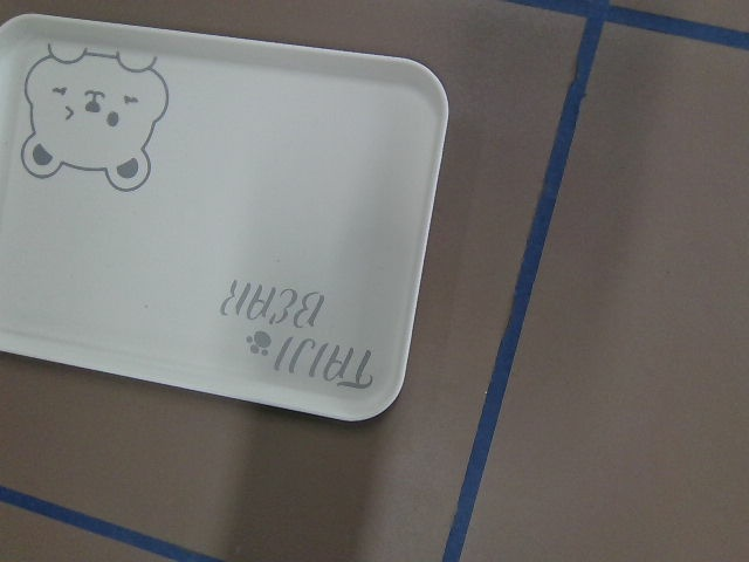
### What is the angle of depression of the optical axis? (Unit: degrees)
84

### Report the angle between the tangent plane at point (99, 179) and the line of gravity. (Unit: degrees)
90

